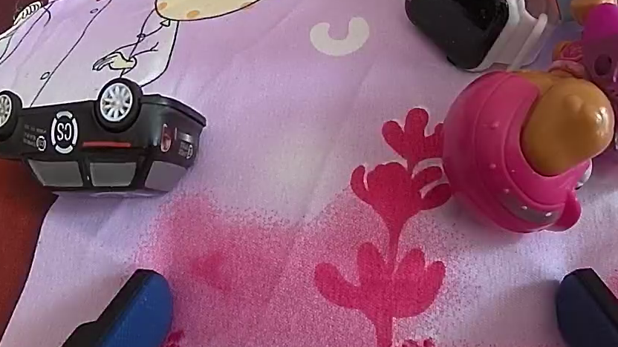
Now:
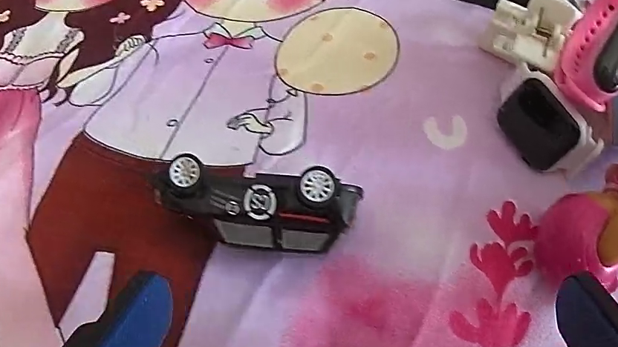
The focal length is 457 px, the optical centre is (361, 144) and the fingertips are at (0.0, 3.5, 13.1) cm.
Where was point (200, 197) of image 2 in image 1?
[16, 136]
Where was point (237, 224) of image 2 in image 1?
[48, 162]
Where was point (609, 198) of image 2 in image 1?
[549, 77]
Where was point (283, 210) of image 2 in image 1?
[87, 138]
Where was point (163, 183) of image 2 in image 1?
out of view
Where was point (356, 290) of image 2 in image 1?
[199, 239]
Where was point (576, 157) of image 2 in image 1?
[512, 43]
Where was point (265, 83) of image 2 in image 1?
[141, 20]
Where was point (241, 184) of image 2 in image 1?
[52, 114]
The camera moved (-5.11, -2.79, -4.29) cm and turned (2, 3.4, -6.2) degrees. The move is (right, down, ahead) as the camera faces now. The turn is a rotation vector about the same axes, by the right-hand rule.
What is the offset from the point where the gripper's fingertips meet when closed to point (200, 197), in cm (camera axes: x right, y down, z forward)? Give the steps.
In image 1: (16, 136)
Lens distortion: too large to triangulate
Depth ≈ 14.0 cm
Right of the camera ≈ -5.1 cm
Down from the camera ≈ 1.7 cm
From the fingertips = (right, down, depth) − fingertips = (-5.1, 1.7, 14.0) − (0.0, 3.5, 13.1) = (-5.1, -1.8, 0.9) cm
Would the fingertips close on that exact spot? no
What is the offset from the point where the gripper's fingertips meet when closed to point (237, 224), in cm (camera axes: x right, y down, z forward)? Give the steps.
In image 1: (48, 162)
Lens distortion: too large to triangulate
Depth ≈ 14.1 cm
Right of the camera ≈ -4.0 cm
Down from the camera ≈ 2.5 cm
From the fingertips = (right, down, depth) − fingertips = (-4.0, 2.5, 14.1) − (0.0, 3.5, 13.1) = (-4.0, -1.0, 1.0) cm
Would the fingertips close on that exact spot? maybe
